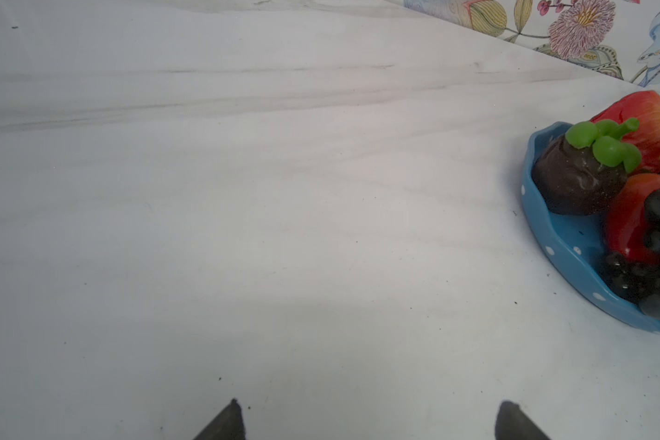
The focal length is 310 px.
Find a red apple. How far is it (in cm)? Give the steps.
Pixel: (628, 225)
Opposite edges: (628, 260), (650, 173)
Apparent size = sqrt((650 - 628)^2 + (260 - 173)^2) = 90 px
Physical size ≈ 6.4 cm
Depth = focal length * physical size / apparent size = 310 * 6.4 / 90 = 22.0 cm
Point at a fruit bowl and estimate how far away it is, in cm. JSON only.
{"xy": [575, 229], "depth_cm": 24.6}
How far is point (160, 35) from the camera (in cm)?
23.4
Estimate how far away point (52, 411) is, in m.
0.120
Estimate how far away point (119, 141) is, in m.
0.183
